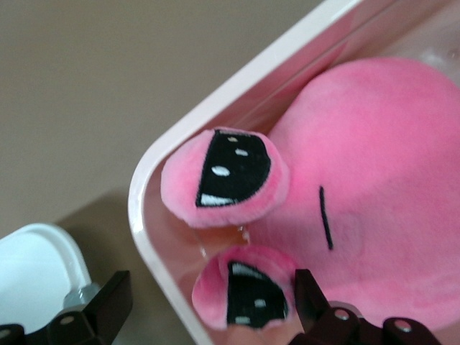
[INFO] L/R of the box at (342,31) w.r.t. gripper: right
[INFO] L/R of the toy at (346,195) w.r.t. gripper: right
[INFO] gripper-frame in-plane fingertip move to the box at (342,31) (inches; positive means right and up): (2.9, 5.5)
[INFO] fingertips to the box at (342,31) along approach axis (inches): 0.3
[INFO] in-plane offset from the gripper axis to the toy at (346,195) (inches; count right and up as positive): (3.3, 1.7)
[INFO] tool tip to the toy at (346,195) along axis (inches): 0.7
